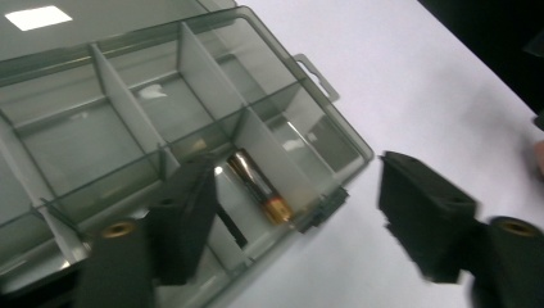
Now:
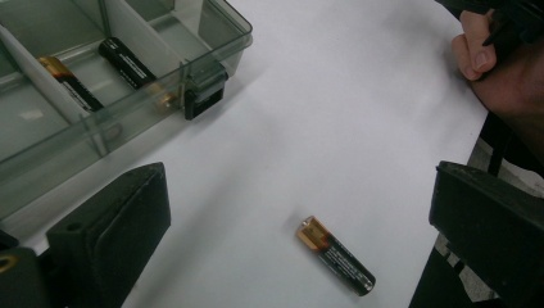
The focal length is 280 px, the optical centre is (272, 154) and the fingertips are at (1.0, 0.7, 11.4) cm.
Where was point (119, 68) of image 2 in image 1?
[246, 181]
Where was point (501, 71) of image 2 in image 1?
out of view
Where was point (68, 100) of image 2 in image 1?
[228, 242]
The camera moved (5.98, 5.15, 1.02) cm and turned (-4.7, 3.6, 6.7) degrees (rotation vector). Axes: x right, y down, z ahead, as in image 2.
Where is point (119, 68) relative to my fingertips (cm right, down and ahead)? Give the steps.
Match in image 1: (246, 181)
Lens distortion: small
Without the rotation = (246, 181) rotated by (4.7, -3.6, -6.7) degrees = (230, 162)
Disparity in x = 230 - 119 = 111 px
Pixels from centre = 230 - 272 = -42 px
Depth = (focal length * move right - pixels from centre * move ahead) / disparity = (280 * 5.98 - (-42) * 1.02) / 111 = (1674.4 - (-42.84)) / 111 = 1717.24 / 111 = 15.5 cm
Right of the camera = (x - centre x) * depth / focal length = (119 - 272) * 15.5 / 280 = -8.5 cm
Down from the camera = (y - centre y) * depth / focal length = (68 - 154) * 15.5 / 280 = -4.8 cm
Offset = (right, down, depth) - fingertips = (-8.5, -4.8, 15.5) - (1.0, 0.7, 11.4) = (-9.5, -5.5, 4.1) cm
If I closed now, would that point be between the fingertips? no
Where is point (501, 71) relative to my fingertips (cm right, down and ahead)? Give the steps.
Match in image 1: out of view, so can't triangulate
Depth by eye ~ 26.0 cm
Right of the camera ~ 21.5 cm
Down from the camera ~ -7.8 cm
Offset = (right, down, depth) - fingertips = (21.5, -7.8, 26.0) - (1.0, 0.7, 11.4) = (20.5, -8.5, 14.6) cm
If I closed now, would that point be between the fingertips? no
